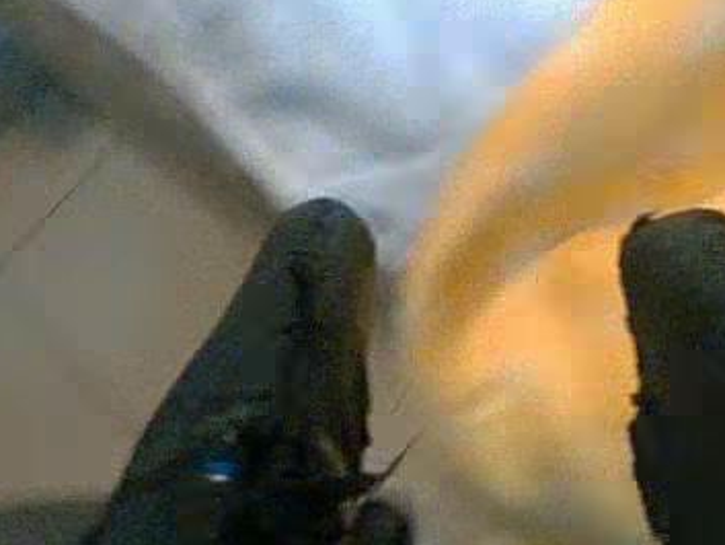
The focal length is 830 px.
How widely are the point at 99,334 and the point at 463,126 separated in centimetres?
78.7

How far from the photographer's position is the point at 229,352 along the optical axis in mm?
73

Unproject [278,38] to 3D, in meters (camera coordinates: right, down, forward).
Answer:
(-0.029, -0.082, 0.285)

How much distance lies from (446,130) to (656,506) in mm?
161

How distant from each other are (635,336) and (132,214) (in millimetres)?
931

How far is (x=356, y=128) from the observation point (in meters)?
0.269

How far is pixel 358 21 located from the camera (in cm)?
25.2

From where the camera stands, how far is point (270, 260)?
0.088 metres

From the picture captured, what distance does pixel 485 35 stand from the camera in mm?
217

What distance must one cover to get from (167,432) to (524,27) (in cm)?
16.8

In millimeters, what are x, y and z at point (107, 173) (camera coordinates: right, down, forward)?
(-300, -120, 1013)

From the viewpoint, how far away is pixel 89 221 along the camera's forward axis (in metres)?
1.000

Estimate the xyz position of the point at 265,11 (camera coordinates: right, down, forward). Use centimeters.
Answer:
(-3.3, -9.1, 28.6)

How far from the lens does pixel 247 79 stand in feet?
1.002

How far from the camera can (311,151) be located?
0.941 ft

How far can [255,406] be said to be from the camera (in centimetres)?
6.8
